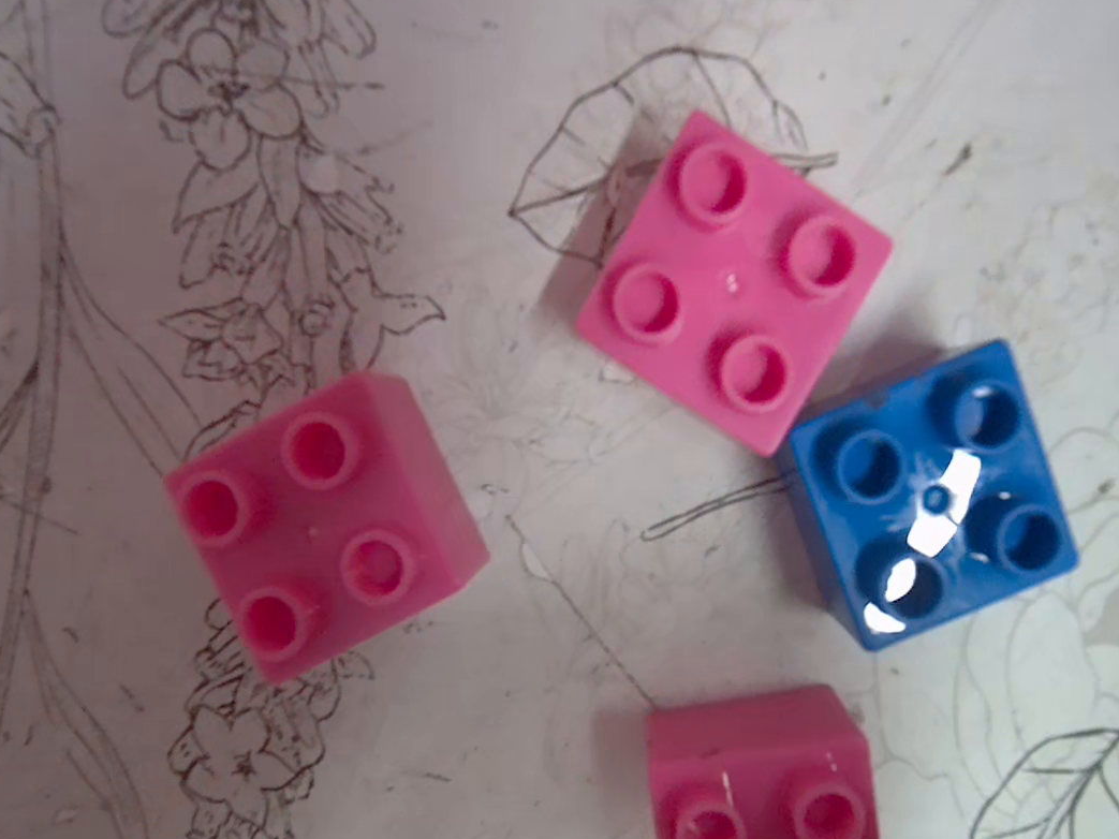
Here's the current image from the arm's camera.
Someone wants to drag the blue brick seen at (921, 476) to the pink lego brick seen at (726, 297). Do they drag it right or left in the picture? Left.
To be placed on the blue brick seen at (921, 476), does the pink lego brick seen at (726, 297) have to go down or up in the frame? Down.
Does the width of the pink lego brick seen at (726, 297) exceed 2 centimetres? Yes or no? Yes.
